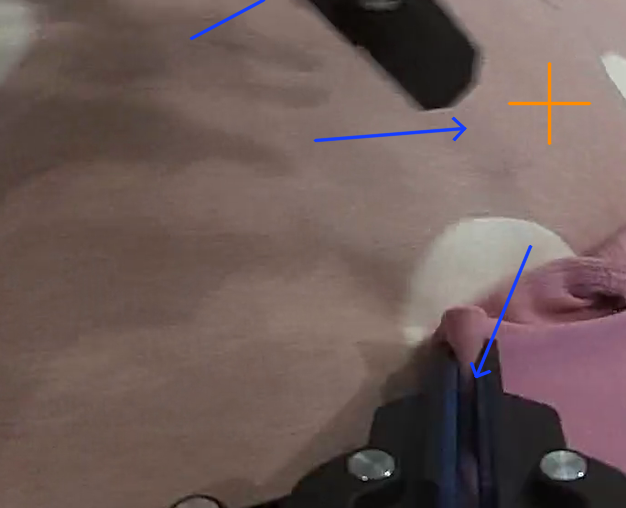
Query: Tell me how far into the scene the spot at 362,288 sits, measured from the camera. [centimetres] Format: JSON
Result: {"answer_cm": 12.8}
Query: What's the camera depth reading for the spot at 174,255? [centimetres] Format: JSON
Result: {"answer_cm": 11.6}
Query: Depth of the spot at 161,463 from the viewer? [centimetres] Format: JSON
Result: {"answer_cm": 9.4}
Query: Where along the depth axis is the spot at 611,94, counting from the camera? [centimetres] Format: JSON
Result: {"answer_cm": 23.1}
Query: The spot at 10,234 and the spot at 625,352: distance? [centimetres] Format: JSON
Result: {"answer_cm": 15.9}
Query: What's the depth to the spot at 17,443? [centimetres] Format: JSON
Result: {"answer_cm": 8.6}
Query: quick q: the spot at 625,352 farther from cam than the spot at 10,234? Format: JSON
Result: {"answer": true}
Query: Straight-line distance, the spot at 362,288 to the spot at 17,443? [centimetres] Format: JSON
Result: {"answer_cm": 8.2}
